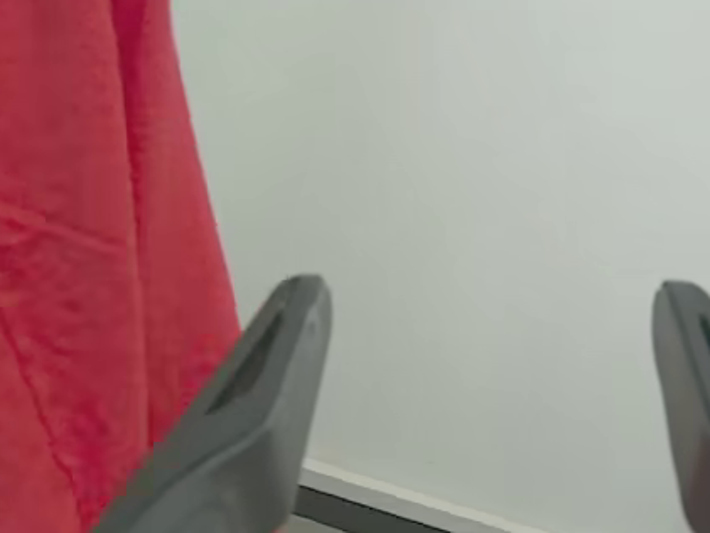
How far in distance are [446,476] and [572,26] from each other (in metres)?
0.452

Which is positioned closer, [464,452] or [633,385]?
[633,385]

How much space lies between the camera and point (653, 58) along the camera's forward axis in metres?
0.625

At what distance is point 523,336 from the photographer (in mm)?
745

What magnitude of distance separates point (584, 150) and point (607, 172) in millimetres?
27

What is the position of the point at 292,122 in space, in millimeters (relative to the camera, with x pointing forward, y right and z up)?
(780, -57, 134)

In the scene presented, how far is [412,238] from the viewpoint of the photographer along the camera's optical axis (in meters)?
0.763

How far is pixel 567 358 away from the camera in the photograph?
28.82 inches

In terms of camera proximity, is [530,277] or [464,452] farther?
[464,452]

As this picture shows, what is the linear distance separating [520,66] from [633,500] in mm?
414

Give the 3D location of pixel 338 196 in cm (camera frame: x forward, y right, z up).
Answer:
(78.3, -1.6, 6.6)

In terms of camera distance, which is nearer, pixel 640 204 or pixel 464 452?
pixel 640 204

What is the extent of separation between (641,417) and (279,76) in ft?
1.490

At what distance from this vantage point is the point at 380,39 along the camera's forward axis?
72.0cm

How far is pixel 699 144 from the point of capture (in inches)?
24.75

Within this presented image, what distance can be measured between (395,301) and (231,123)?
22.7 centimetres

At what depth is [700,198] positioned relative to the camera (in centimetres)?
64.0

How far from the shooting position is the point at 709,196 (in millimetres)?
637

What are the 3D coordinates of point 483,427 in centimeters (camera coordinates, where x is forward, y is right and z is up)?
(79.1, 12.2, -15.6)

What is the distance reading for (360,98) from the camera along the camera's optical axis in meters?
0.743

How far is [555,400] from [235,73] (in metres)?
0.425
